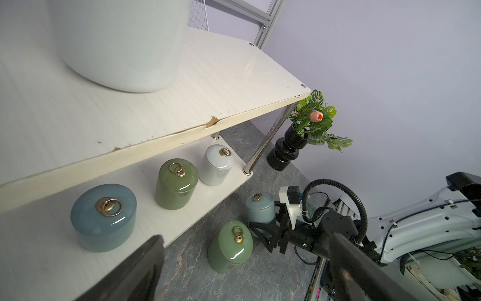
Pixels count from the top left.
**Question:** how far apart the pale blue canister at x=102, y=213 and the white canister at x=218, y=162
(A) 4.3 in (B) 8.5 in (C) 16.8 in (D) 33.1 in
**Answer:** B

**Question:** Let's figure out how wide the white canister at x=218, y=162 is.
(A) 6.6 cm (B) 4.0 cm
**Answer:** A

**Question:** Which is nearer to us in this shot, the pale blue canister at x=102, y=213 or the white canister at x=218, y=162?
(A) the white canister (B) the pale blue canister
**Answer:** B

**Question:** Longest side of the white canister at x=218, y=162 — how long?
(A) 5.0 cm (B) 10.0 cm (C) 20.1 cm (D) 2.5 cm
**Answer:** B

